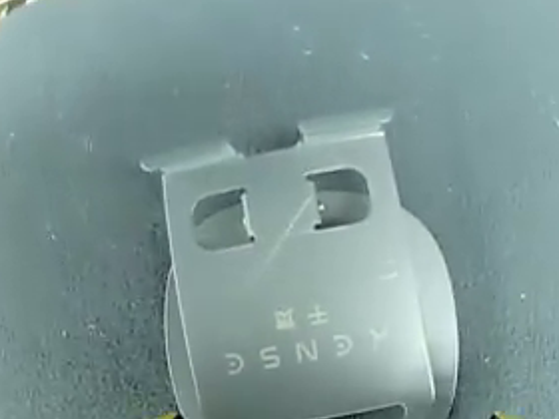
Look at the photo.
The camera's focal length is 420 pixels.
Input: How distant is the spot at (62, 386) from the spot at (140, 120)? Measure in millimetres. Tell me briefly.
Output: Close to 94 mm.
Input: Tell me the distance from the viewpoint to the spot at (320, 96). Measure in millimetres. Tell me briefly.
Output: About 132 mm.
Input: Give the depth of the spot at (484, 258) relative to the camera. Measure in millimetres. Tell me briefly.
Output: 116 mm, roughly.
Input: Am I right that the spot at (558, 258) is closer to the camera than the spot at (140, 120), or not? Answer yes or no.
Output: yes
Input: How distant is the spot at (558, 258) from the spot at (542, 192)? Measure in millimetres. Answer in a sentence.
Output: It's about 22 mm.
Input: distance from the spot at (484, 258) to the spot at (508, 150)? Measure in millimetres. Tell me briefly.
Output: Close to 37 mm.
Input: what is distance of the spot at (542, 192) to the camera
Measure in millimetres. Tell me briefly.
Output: 118 mm.
